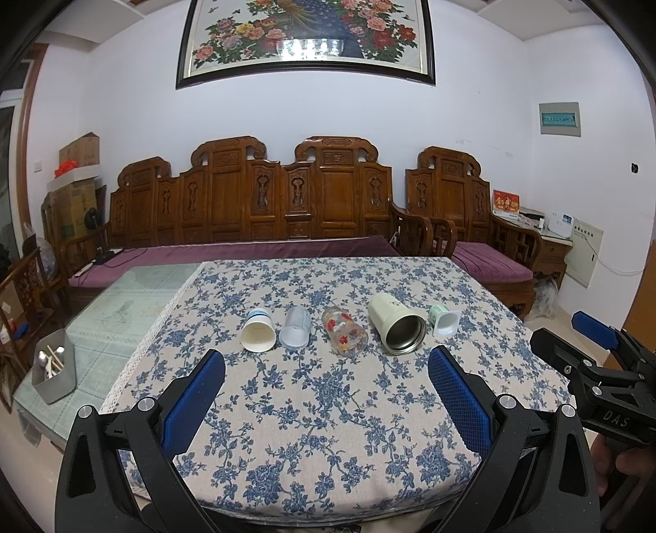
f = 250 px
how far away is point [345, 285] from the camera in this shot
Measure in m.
0.75 meters
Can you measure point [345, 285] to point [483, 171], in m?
1.59 meters
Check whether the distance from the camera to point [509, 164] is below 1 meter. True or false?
false
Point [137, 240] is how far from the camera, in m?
1.46 meters
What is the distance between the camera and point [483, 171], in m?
1.51 meters
